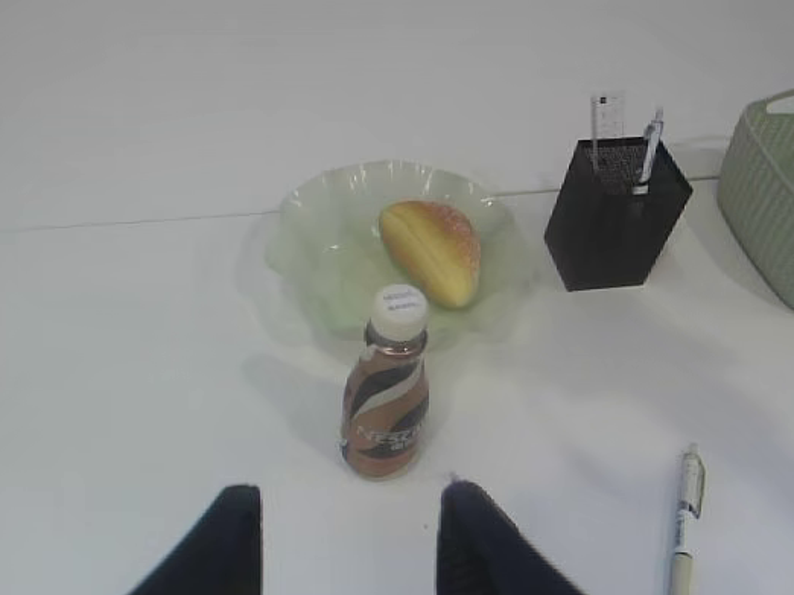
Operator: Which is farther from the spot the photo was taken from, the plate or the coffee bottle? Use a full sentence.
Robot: Comparing the coffee bottle and the plate, the more distant object is the plate.
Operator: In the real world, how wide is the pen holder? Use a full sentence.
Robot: To fit around the pen holder, the fingers should spread 9.3 centimeters.
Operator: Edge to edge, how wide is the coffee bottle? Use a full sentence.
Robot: From the image, the width of the coffee bottle is estimated at 5.0 centimeters.
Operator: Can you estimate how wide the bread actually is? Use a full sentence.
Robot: The true width of the bread is 6.5 centimeters.
